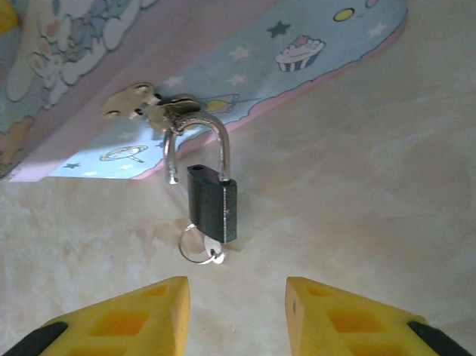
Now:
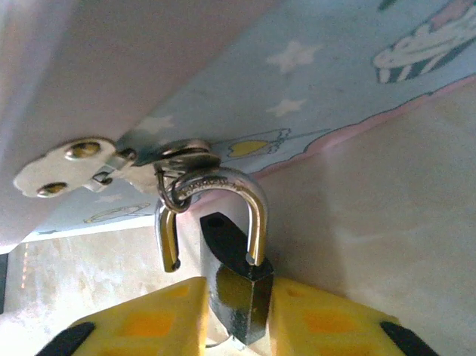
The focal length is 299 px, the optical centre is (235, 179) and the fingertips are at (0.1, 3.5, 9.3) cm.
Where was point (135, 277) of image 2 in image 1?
[125, 227]
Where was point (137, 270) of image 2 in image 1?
[127, 221]
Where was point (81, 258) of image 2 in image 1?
[66, 228]
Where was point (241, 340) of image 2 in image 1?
[220, 239]
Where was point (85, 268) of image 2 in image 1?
[70, 236]
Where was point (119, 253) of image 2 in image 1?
[108, 211]
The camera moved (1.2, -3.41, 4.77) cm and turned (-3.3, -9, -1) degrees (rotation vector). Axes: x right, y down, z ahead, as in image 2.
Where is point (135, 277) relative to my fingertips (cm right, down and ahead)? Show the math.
Match in image 1: (125, 227)
Lens distortion: small
With the camera's turn undone = (125, 227) rotated by (3.3, 9, 1) degrees = (176, 206)
Disparity in y = 206 − 277 = -71 px
Pixels from centre = 206 − 179 = 27 px
Depth = (focal length × move down − pixels from centre × move ahead) ÷ disparity = (299 × (-3.41) − 27 × 4.77) ÷ (-71) = (-1019.59 − 128.79) ÷ (-71) = -1148.38 ÷ (-71) = 16.2 cm
Right of the camera = (x − centre x) × depth ÷ focal length = (135 − 235) × 16.2 ÷ 299 = -5.4 cm
Down from the camera = (y − centre y) × depth ÷ focal length = (277 − 179) × 16.2 ÷ 299 = 5.3 cm
Offset = (right, down, depth) − fingertips = (-5.4, 5.3, 16.2) − (0.1, 3.5, 9.3) = (-5.5, 1.8, 6.9) cm
Between the fingers? no
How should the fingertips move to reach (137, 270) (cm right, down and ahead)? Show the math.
Match in image 1: (127, 221)
Lens distortion: small
With the camera's turn undone = (127, 221) rotated by (3.3, 9, 1) degrees = (178, 201)
Disparity in y = 201 − 270 = -69 px
Pixels from centre = 201 − 179 = 22 px
Depth = (focal length × move down − pixels from centre × move ahead) ÷ disparity = (299 × (-3.41) − 22 × 4.77) ÷ (-69) = (-1019.59 − 104.94) ÷ (-69) = -1124.53 ÷ (-69) = 16.3 cm
Right of the camera = (x − centre x) × depth ÷ focal length = (137 − 235) × 16.3 ÷ 299 = -5.3 cm
Down from the camera = (y − centre y) × depth ÷ focal length = (270 − 179) × 16.3 ÷ 299 = 5.0 cm
Offset = (right, down, depth) − fingertips = (-5.3, 5.0, 16.3) − (0.1, 3.5, 9.3) = (-5.4, 1.5, 7.0) cm
Between the fingers? no
